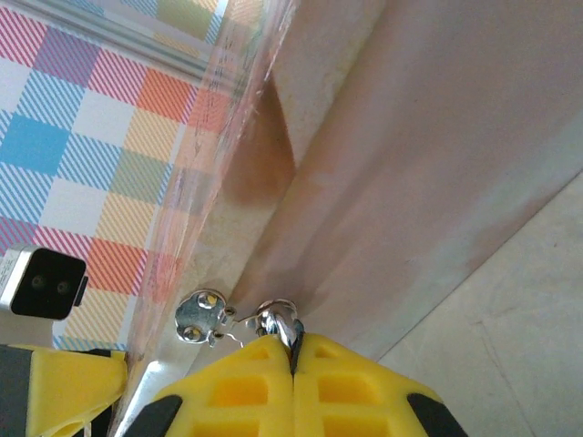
Query: For my depth test, please say which of the spot at 154,384 and the silvery studded plate at pixel 200,316 is the farther object.
Result: The spot at 154,384.
Query: Which lies at the greater depth: the spot at 298,101 or the spot at 278,315?
Result: The spot at 278,315.
Query: Judging by depth only, is the key at pixel 281,319 nearer to the viewer than the spot at 379,391? (Y/N)
Result: N.
